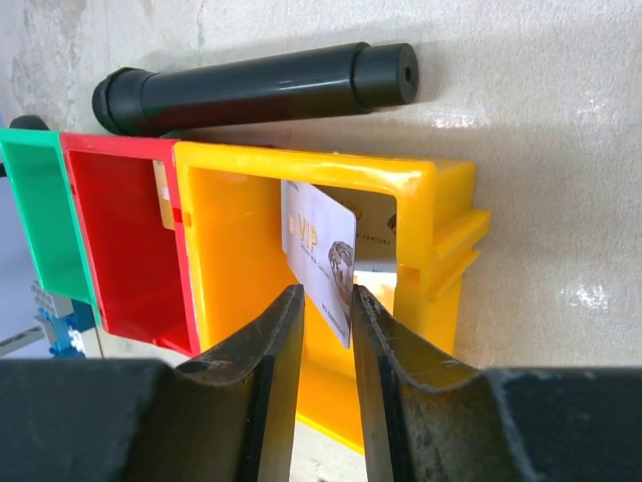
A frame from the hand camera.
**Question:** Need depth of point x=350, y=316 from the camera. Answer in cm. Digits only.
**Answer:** 14.2

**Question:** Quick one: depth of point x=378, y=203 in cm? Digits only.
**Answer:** 17.4

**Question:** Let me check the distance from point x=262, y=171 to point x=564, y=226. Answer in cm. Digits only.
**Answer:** 12.5

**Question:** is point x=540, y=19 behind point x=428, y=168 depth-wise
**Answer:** Yep

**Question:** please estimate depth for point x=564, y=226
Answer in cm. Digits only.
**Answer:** 16.2

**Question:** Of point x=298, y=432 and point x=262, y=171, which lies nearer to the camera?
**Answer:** point x=262, y=171

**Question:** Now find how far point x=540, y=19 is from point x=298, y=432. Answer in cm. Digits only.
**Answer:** 30.7

